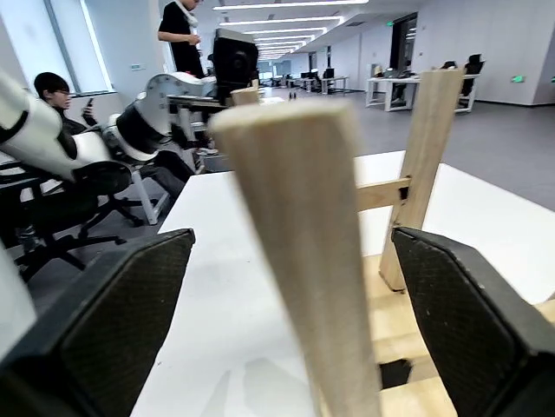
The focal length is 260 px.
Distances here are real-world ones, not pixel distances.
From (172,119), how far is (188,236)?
0.28 metres

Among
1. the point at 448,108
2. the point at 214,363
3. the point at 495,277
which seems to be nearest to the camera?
the point at 495,277

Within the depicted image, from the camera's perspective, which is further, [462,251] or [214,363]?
[214,363]

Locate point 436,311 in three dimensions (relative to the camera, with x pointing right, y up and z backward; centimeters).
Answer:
(4.0, -2.4, -7.2)

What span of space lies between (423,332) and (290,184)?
0.06 meters

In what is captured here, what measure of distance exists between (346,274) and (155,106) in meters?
0.34

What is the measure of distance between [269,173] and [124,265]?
0.142 feet

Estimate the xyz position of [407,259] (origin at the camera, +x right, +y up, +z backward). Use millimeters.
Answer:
(41, -13, -90)

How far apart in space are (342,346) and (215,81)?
29.3 cm

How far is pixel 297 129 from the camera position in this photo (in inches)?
2.74

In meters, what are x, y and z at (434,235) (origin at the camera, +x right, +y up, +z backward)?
(0.047, -0.005, -0.084)

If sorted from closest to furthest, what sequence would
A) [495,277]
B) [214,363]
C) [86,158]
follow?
[495,277]
[214,363]
[86,158]

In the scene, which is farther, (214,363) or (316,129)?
(214,363)

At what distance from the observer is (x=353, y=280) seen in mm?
102

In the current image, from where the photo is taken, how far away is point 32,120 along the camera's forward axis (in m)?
0.29

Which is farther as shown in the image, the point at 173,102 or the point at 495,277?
the point at 173,102

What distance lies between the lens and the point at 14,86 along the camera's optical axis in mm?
278

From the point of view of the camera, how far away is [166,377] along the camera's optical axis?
0.828 ft

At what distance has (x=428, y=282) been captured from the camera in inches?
2.98

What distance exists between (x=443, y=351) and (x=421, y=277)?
0.02 metres

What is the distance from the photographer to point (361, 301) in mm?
105

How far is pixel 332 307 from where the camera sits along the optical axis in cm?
10.5

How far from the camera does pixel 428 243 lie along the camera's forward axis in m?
0.08
